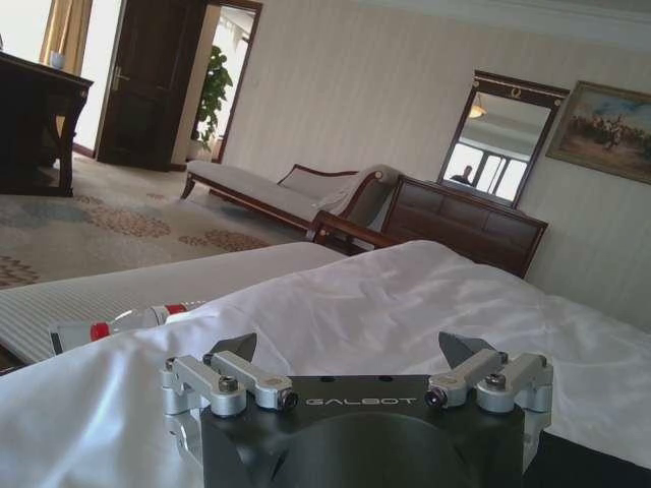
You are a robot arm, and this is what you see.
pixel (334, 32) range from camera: 13 ft
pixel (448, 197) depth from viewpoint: 10 ft
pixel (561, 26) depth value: 10 ft
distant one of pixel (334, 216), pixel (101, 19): pixel (101, 19)
